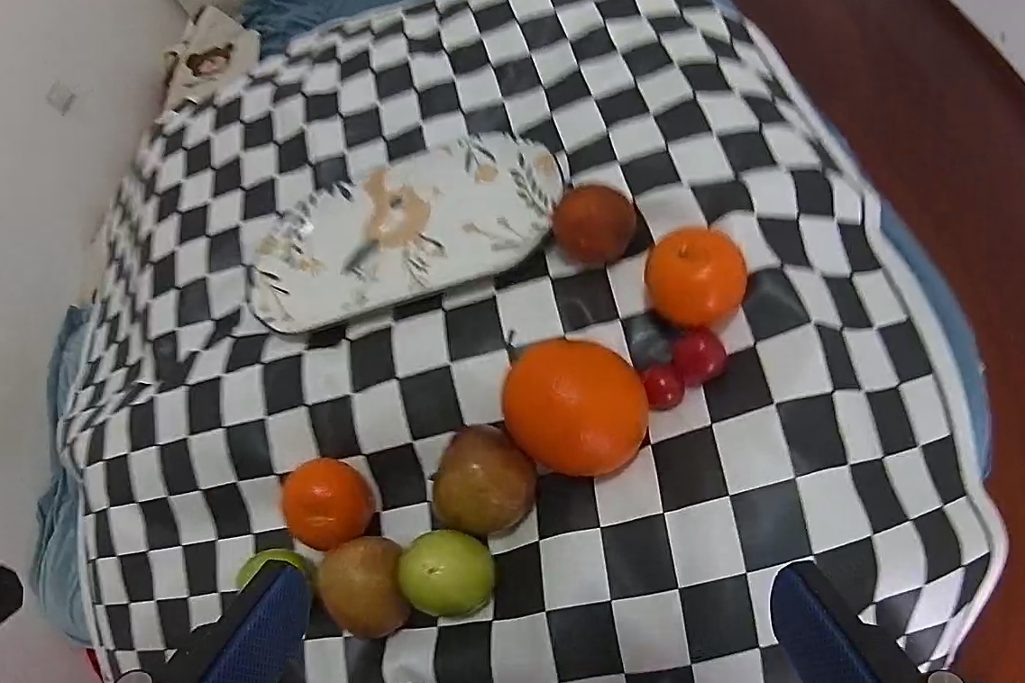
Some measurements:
Work out whether the orange or the floral oval plate is the more distant one.
=> the floral oval plate
Work out how far the dark red fruit is from the camera's viewpoint.
=> about 13.4 in
Does a 4 in opening suffice to grasp the dark red fruit across its width? Yes or no?
=> yes
How far does the camera sit from the checkered tablecloth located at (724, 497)?
=> about 11.6 in
